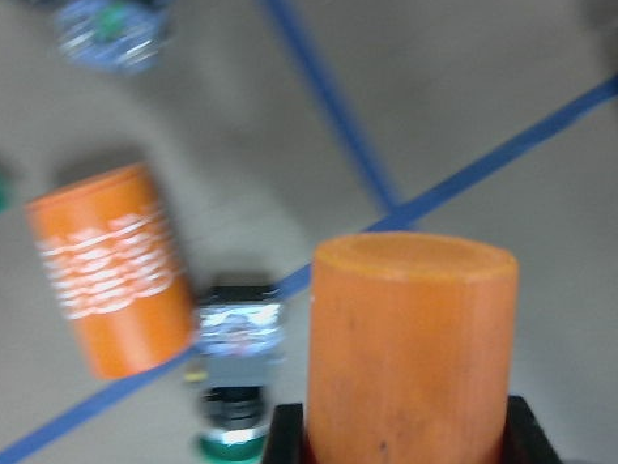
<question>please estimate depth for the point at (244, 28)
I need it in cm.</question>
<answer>27.2cm</answer>
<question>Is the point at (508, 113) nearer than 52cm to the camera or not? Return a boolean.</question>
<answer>True</answer>
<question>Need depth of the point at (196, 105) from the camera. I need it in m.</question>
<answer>0.279m</answer>
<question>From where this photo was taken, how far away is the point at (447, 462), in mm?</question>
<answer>122mm</answer>
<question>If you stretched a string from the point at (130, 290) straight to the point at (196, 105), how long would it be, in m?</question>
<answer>0.088m</answer>
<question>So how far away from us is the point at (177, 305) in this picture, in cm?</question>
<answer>27.4cm</answer>
